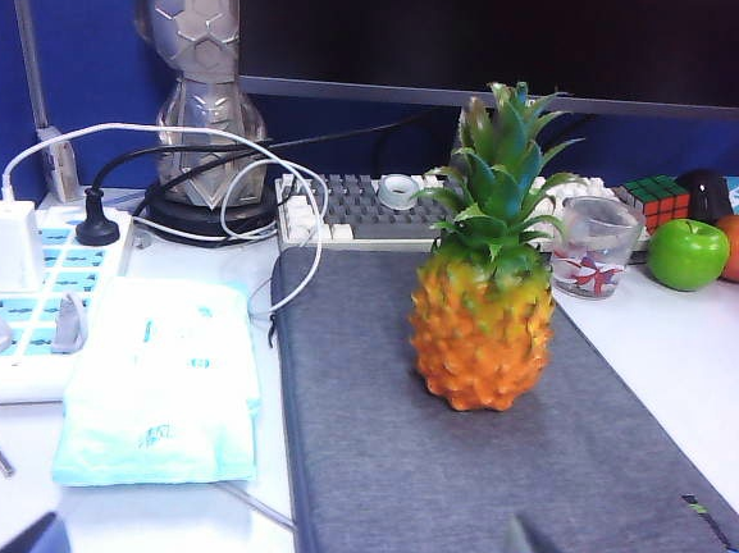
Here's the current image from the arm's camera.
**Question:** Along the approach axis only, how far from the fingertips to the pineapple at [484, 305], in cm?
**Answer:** 26.0 cm forward.

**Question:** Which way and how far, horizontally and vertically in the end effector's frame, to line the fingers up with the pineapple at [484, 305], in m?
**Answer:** 0.100 m right / 0.113 m down.

